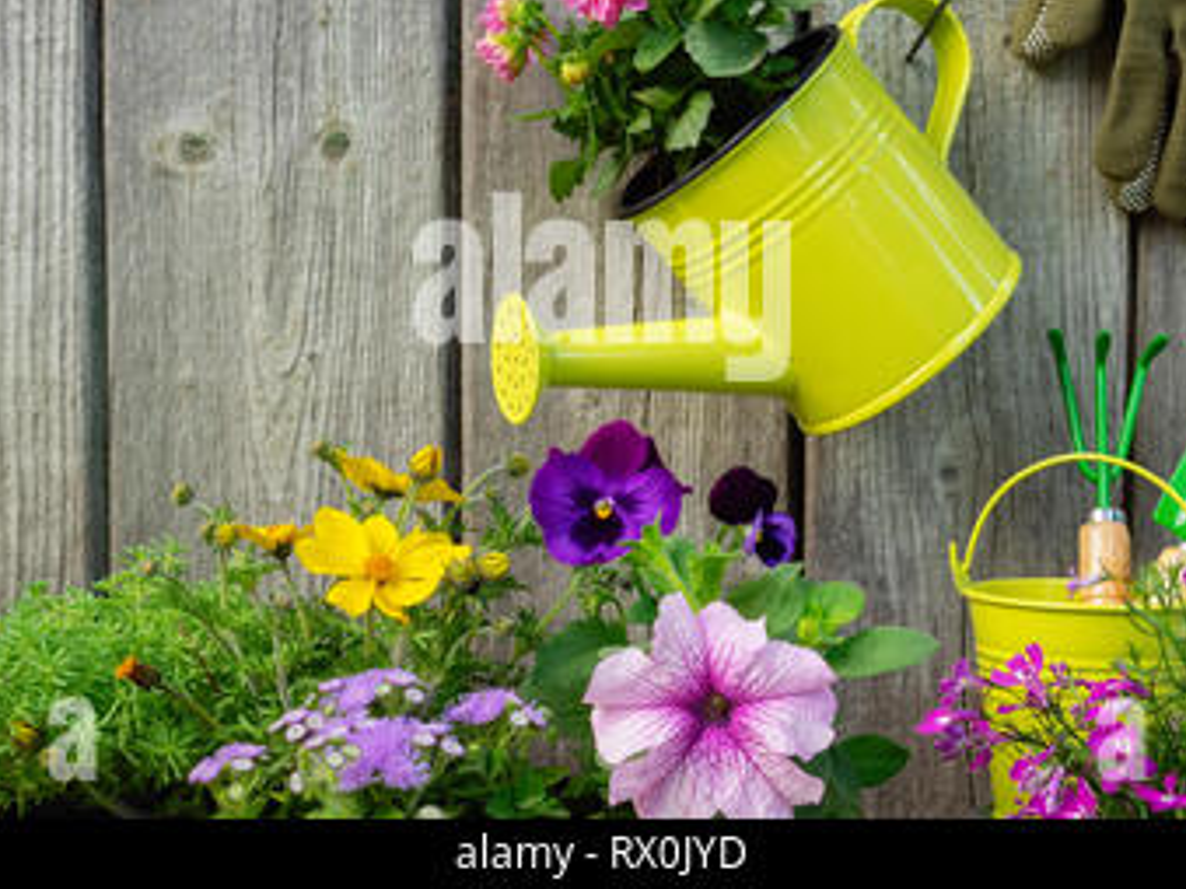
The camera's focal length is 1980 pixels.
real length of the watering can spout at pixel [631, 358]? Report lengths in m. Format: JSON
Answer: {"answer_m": 0.11}
